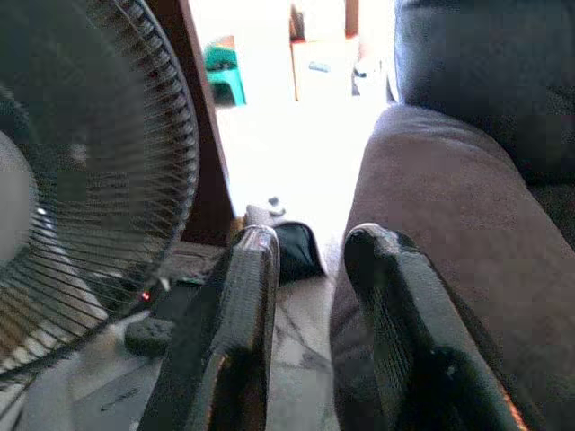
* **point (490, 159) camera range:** 53.1 cm.
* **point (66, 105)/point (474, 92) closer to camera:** Point (66, 105).
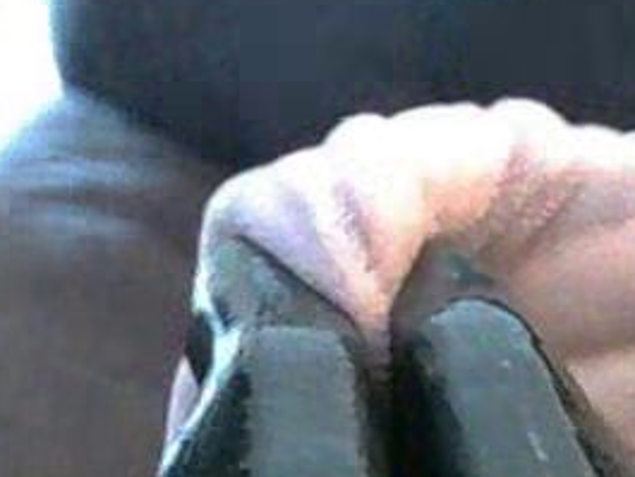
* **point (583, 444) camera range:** 6.4 cm.
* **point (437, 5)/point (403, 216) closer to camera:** Point (403, 216).
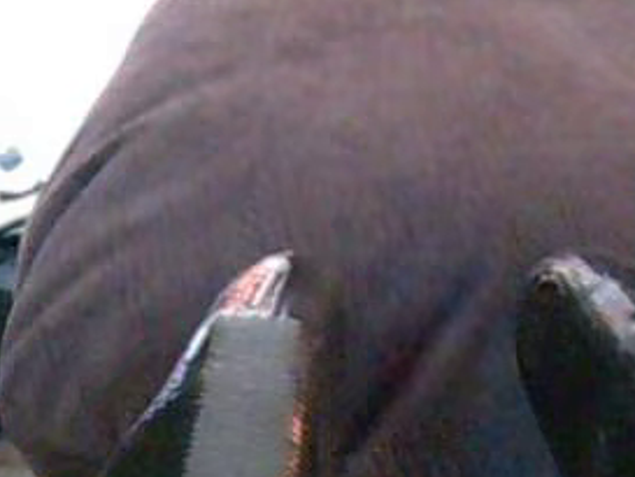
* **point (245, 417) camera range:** 6.7 cm.
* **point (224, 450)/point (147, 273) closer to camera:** Point (224, 450).
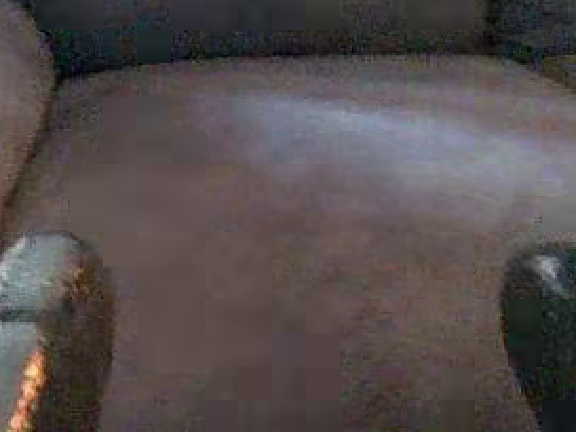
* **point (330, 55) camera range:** 81.8 cm.
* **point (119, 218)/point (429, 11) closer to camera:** Point (119, 218).
